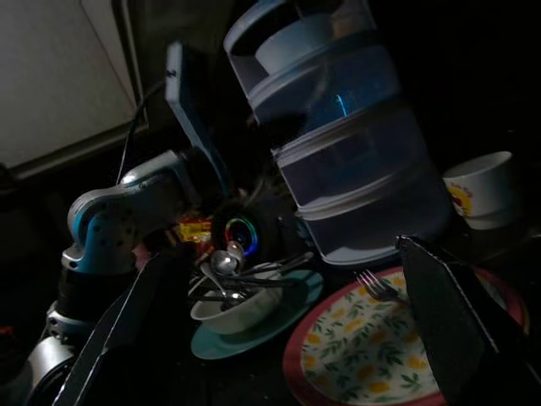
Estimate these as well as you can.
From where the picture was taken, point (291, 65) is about 482 millimetres away.
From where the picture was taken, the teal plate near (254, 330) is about 465 millimetres away.
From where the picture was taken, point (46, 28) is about 940 millimetres away.
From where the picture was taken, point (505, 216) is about 412 millimetres away.
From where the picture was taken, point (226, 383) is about 366 millimetres away.
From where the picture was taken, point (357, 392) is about 254 millimetres away.
